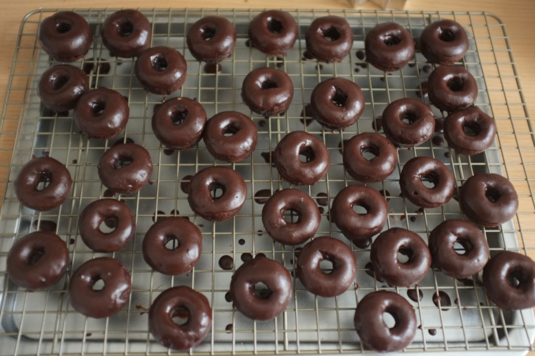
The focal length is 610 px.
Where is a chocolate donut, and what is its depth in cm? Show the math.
Pixel: (104, 295)
Edges: (72, 306), (127, 270)
Size in pixels = √((127 - 72)² + (306 - 270)²) = 66 px
Physical size ≈ 5.1 cm
Depth = focal length × physical size / size in pixels = 610 × 5.1 / 66 = 47.1 cm
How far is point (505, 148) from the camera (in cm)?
55.1
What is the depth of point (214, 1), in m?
0.632
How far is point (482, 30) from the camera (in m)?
0.615
